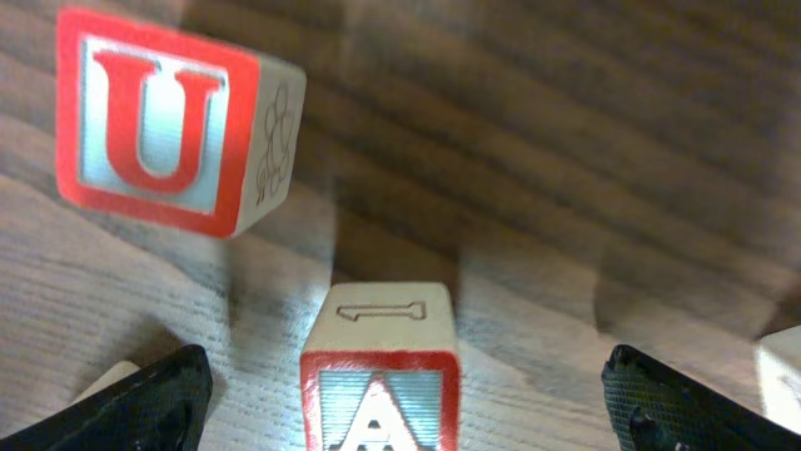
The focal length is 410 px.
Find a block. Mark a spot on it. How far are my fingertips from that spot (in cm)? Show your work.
Where the fingertips would meet: pixel (399, 370), depth ≈ 9.5 cm
Block: pixel (179, 105), depth ≈ 6.2 cm
Ahead = object depth - fingertip depth = 6.2 - 9.5 = -3.3 cm
Right of the fingertips ≈ -3.3 cm
Down from the fingertips ≈ -5.2 cm
Straight-line distance = √(ahead² + right² + down²) = √((-3.3)² + (-3.3)² + (-5.2)²) = 7.0 cm
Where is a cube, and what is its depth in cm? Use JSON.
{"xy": [780, 345], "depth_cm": 10.1}
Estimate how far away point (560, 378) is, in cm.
11.0
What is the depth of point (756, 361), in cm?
10.7
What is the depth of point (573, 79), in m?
0.089
